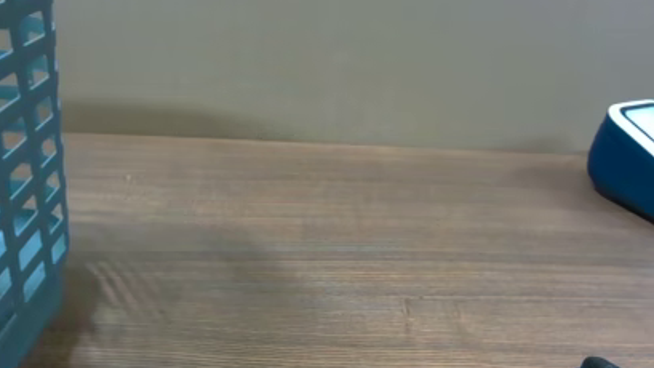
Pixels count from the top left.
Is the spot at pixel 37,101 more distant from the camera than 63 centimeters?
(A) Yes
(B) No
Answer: B
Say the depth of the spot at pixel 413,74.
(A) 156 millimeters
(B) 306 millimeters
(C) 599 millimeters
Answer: C
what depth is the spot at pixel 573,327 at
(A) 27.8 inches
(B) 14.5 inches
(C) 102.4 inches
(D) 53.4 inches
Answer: B
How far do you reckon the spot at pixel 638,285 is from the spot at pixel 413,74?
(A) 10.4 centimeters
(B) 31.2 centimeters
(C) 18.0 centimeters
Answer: B
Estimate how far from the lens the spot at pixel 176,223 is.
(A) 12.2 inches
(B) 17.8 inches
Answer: B
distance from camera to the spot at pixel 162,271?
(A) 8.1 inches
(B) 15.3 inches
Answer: B
